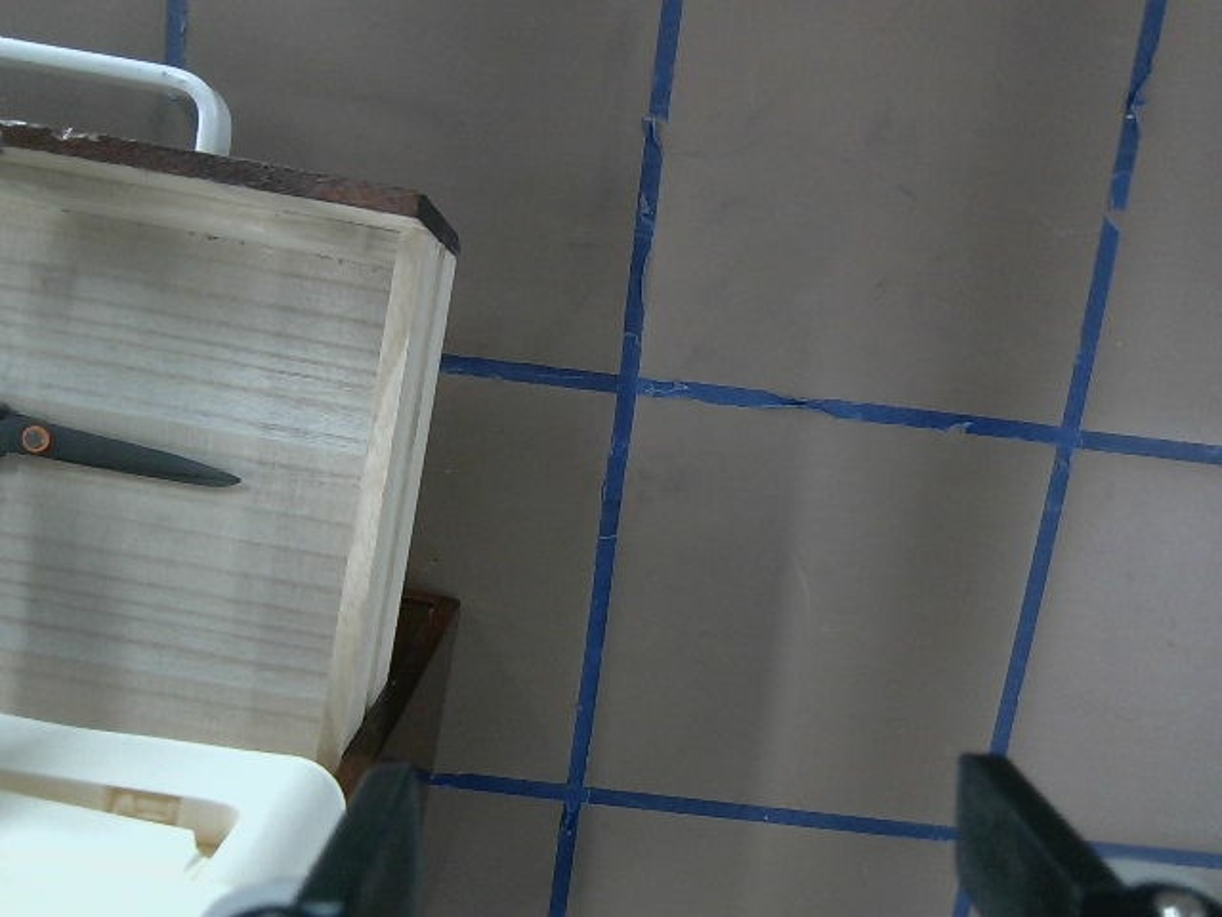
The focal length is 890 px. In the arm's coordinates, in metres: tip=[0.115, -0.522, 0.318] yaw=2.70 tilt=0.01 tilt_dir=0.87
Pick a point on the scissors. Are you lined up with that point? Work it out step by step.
Scissors: at (23, 434)
Where the gripper would land: (640, 494)
Gap right in the image: about -0.247 m
Gap up in the image: about 0.049 m
Image right, in the arm's axes = (cos(yaw), sin(yaw)) = (cos(2.70), sin(2.70)) = (-0.904, 0.427)
Image up, in the arm's axes = (-sin(yaw), cos(yaw)) = (-0.427, -0.904)
Move = gap right * image right + gap up * image up = -0.247 * (-0.904, 0.427) + 0.049 * (-0.427, -0.904) = (0.202, -0.150) m
New position = tip + move = (0.115, -0.522) + (0.202, -0.150) = (0.317, -0.672) m
Distance to move = sqrt(0.202^2 + (-0.150)^2) = 0.252 m
Lined up (within 0.02 m)? 0.252 >= 0.02, so no
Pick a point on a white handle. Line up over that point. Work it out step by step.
White handle: at (214, 132)
Where the gripper would land: (640, 494)
Gap right in the image: about -0.153 m
Gap up in the image: about 0.158 m
Image right, in the arm's axes = (cos(yaw), sin(yaw)) = (cos(2.70), sin(2.70)) = (-0.904, 0.427)
Image up, in the arm's axes = (-sin(yaw), cos(yaw)) = (-0.427, -0.904)
Move = gap right * image right + gap up * image up = -0.153 * (-0.904, 0.427) + 0.158 * (-0.427, -0.904) = (0.071, -0.208) m
New position = tip + move = (0.115, -0.522) + (0.071, -0.208) = (0.186, -0.730) m
Distance to move = sqrt(0.071^2 + (-0.208)^2) = 0.220 m
Already lined up (within 0.02 m)? 0.220 >= 0.02, so no
